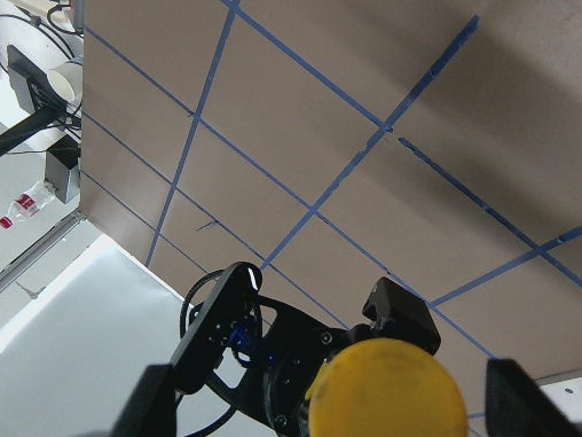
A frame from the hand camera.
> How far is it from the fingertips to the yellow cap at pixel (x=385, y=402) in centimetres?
2.7 cm
